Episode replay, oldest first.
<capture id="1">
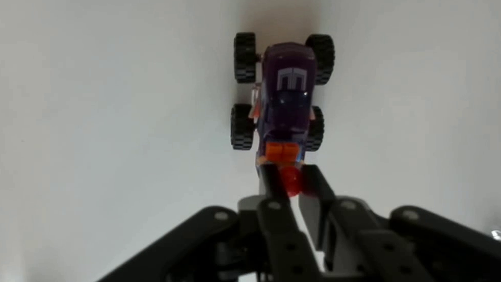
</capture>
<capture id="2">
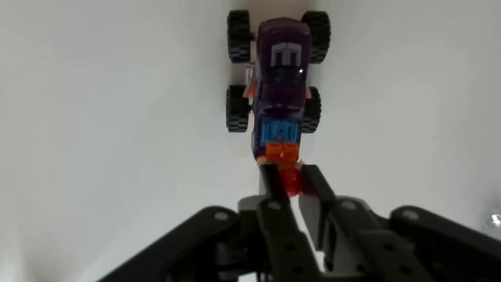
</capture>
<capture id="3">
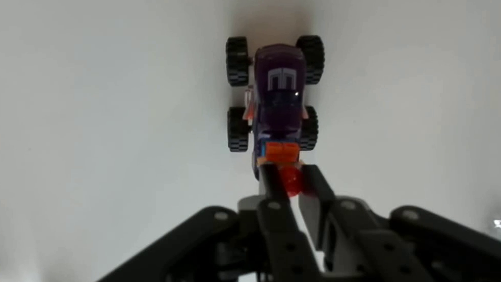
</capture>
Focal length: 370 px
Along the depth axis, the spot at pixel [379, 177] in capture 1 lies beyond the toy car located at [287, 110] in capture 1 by 6.7cm.
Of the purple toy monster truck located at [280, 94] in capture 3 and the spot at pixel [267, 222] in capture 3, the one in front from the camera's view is the spot at pixel [267, 222] in capture 3.
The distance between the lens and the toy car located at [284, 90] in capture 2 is 18.0cm.
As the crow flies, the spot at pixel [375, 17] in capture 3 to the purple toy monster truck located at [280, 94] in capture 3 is 8.2cm.
